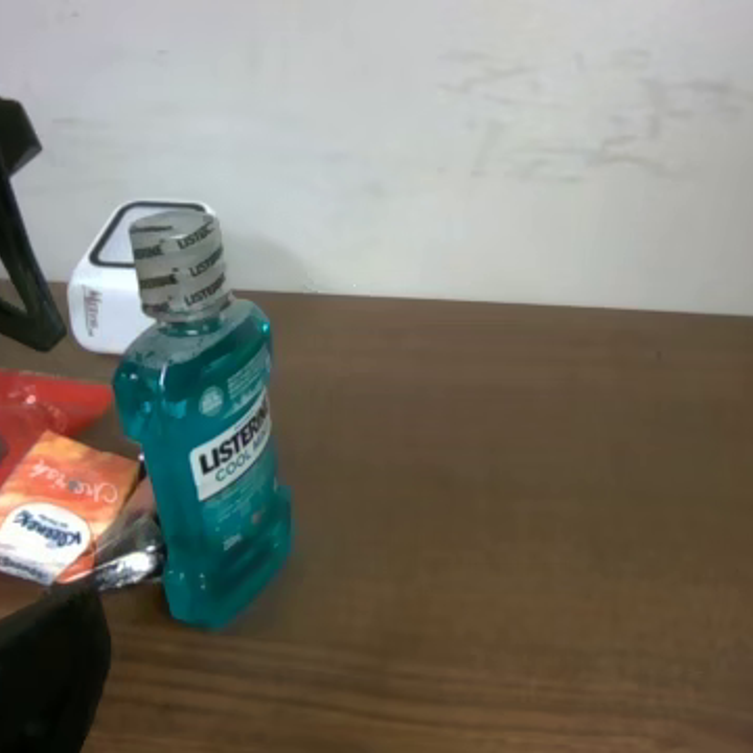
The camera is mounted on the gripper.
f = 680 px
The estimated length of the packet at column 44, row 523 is 3 inches.
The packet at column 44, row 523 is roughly 2 inches across.
